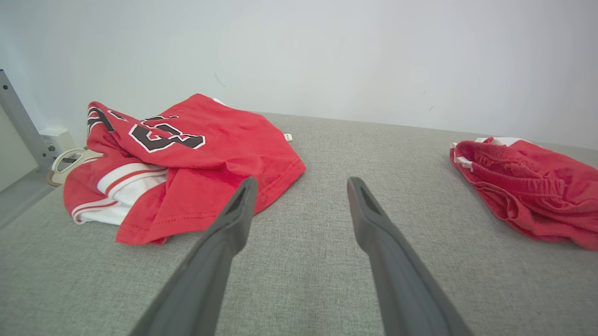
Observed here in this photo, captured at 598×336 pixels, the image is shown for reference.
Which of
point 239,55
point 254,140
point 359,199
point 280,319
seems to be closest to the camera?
point 359,199

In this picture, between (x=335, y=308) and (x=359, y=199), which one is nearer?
(x=359, y=199)

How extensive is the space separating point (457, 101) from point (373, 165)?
45.2 cm

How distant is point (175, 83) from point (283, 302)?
62.7 centimetres

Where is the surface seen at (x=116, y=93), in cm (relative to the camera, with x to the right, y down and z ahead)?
(-51.0, -19.3, 63.1)

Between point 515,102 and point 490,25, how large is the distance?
0.704ft

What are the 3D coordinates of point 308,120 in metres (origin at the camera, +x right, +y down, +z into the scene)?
(0.021, -0.077, 0.427)

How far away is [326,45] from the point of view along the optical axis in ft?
1.75

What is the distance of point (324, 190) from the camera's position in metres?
0.24

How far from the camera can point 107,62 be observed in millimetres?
590

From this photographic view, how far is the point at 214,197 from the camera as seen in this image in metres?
0.21

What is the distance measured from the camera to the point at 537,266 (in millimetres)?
184

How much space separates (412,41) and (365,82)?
0.13 meters

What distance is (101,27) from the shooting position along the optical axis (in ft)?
1.79

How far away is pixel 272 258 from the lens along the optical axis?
18.3 cm

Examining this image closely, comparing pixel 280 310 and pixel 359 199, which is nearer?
pixel 359 199

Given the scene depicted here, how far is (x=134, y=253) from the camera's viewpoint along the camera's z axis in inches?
7.16

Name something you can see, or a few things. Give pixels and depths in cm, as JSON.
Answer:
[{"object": "pale box", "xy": [56, 138], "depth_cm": 68.0}]
